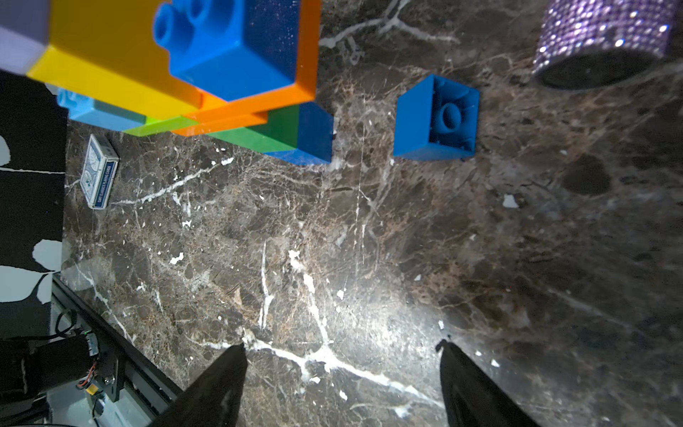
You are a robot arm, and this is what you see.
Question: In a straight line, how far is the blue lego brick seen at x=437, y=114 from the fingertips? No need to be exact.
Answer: 11 cm

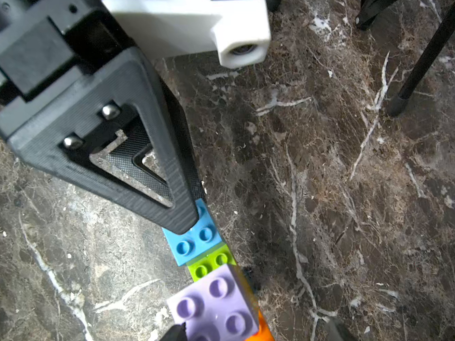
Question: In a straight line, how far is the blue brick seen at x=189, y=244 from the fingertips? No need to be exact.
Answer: 7 cm

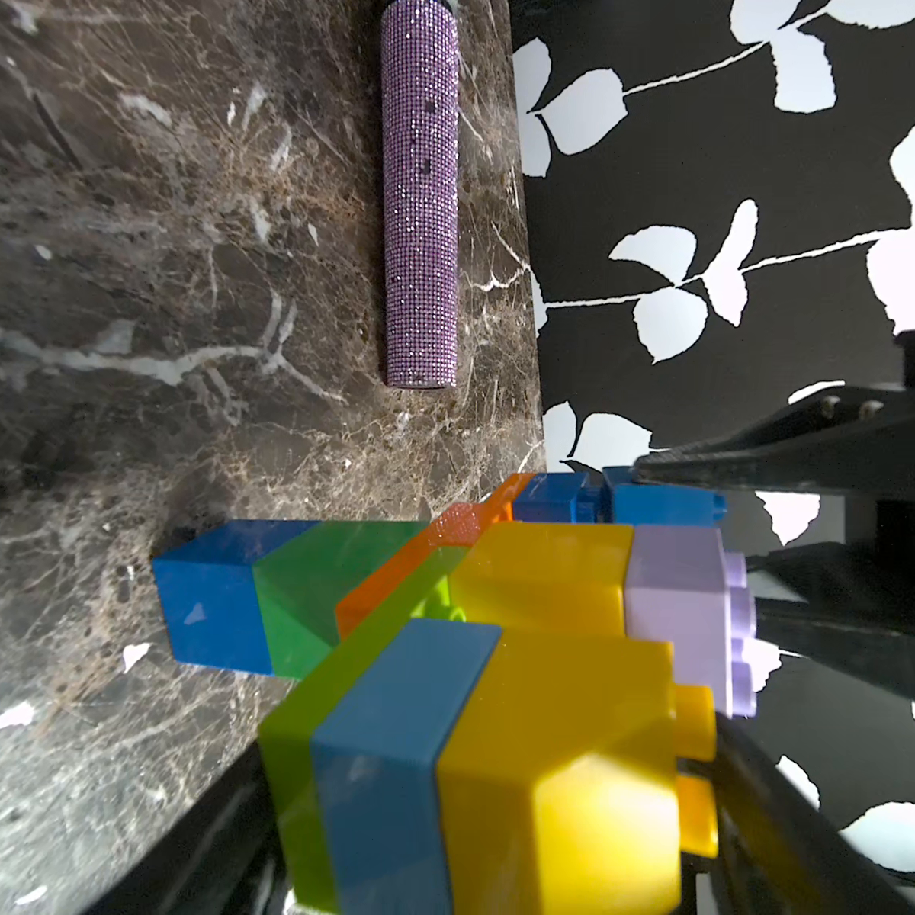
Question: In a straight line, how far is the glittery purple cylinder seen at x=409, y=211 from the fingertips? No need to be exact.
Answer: 23 cm

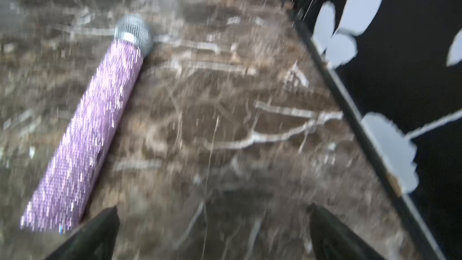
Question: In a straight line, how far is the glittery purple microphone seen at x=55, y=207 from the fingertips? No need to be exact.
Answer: 12 cm

